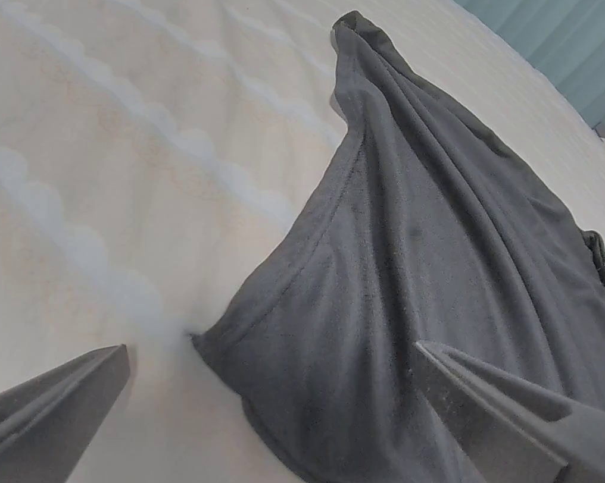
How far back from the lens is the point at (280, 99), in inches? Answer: Its depth is about 7.6 in.
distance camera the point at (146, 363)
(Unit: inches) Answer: That's 4.0 in.
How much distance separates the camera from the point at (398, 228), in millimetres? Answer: It's about 162 mm away.
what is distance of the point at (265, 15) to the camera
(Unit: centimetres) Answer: I'd say 24.3 cm.
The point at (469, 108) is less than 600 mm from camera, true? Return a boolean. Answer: true
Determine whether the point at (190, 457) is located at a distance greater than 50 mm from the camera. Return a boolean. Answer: true
